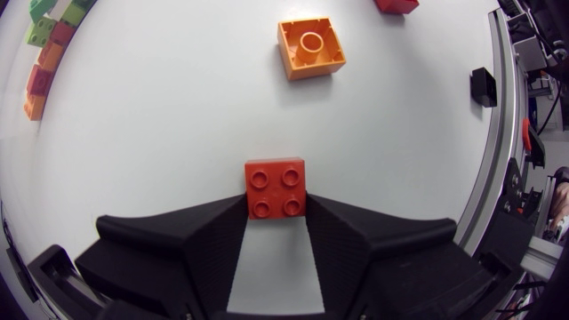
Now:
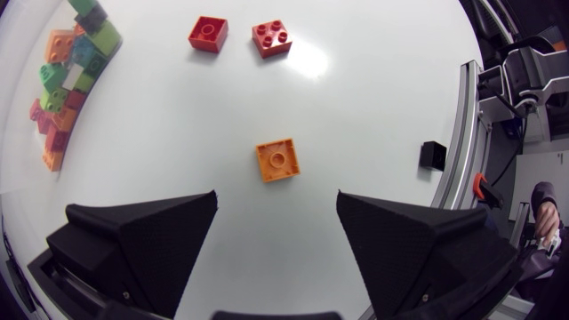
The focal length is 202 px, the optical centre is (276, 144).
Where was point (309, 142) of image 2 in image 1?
[350, 37]
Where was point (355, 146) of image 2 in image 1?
[405, 52]
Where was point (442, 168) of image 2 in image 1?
[495, 102]
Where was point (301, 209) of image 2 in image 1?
[347, 127]
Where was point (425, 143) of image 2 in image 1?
[474, 71]
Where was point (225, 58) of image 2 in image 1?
out of view
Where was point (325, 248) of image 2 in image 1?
[379, 193]
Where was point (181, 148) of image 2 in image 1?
[174, 46]
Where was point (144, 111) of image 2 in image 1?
[134, 18]
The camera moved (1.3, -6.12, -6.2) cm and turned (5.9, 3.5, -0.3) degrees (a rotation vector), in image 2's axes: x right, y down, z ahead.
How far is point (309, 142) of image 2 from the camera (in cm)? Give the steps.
Same point in image 1: (350, 37)
Lens distortion: too large to triangulate
Depth: about 19.4 cm
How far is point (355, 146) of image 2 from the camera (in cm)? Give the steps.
Same point in image 1: (405, 52)
Lens distortion: too large to triangulate
Depth: about 19.9 cm
